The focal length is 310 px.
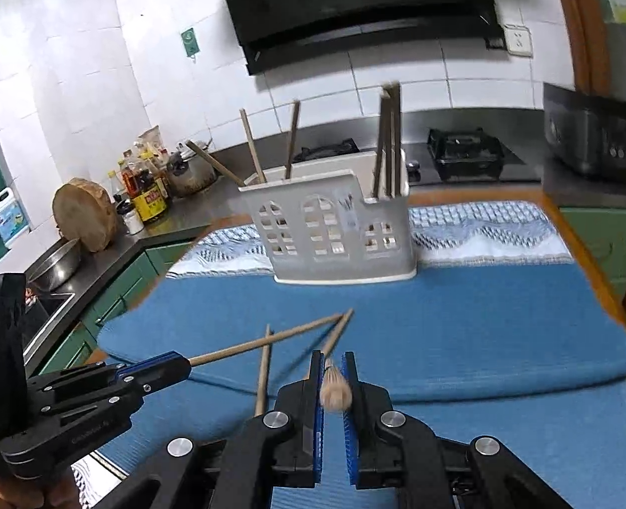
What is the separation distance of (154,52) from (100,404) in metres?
1.503

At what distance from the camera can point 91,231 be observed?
0.934m

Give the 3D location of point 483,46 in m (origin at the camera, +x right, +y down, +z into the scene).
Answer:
(0.565, -0.737, 0.757)

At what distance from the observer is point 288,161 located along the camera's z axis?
0.315 meters

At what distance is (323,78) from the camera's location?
99.5 centimetres

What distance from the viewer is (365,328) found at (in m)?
0.310

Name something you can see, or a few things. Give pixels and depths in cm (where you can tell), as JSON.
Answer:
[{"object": "holder", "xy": [329, 239], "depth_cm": 35.4}, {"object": "black appliance", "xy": [594, 139]}]

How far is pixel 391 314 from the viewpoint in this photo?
0.315 m

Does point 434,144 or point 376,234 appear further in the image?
point 434,144

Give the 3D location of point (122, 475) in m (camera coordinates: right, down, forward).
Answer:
(-0.207, 0.223, 0.213)

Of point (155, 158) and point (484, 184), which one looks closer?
point (484, 184)

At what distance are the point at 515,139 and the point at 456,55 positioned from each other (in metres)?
0.362

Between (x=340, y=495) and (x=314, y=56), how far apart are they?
3.733ft

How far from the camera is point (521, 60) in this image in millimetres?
729

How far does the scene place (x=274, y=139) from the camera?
115.7 cm

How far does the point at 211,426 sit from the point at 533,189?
72.3 cm

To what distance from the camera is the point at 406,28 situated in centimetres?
76.9

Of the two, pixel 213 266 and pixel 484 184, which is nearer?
pixel 213 266
